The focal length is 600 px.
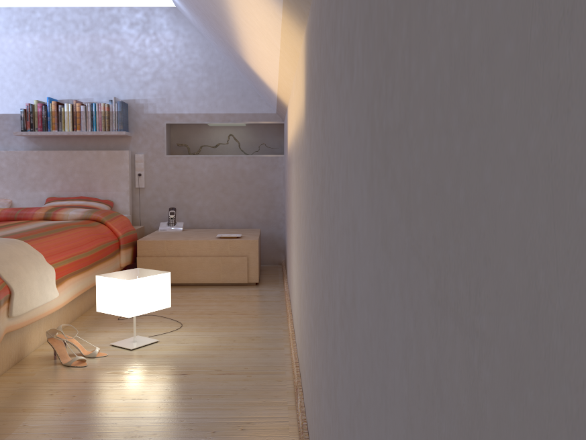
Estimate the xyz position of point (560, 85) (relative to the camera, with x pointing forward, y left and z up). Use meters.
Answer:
(0.21, -0.09, 0.05)

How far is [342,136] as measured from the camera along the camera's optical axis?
861 millimetres

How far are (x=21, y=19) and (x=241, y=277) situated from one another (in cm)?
294

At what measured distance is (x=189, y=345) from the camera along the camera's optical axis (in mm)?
2774

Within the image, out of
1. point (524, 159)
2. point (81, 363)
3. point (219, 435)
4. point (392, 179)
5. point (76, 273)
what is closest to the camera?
point (524, 159)

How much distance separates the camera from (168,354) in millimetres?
2640

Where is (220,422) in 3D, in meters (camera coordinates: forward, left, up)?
(1.92, 0.23, -0.65)

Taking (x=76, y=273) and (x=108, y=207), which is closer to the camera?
(x=76, y=273)

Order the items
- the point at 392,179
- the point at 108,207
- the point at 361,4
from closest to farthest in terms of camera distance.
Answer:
the point at 392,179 < the point at 361,4 < the point at 108,207

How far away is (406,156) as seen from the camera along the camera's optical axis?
0.45m

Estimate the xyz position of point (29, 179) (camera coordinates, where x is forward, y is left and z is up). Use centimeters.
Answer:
(494, 222, 34)

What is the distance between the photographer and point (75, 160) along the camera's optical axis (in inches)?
195

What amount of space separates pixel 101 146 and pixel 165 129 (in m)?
0.57

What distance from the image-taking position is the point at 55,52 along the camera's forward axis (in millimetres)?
4969

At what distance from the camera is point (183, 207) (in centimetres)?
511

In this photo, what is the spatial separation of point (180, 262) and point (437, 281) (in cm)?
393

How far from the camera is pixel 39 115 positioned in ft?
15.8

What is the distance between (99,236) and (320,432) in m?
2.73

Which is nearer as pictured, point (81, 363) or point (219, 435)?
point (219, 435)

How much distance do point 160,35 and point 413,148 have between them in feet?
16.2

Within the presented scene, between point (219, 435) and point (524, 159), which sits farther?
point (219, 435)

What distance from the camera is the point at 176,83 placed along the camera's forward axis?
16.5 ft

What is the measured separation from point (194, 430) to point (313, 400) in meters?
0.52
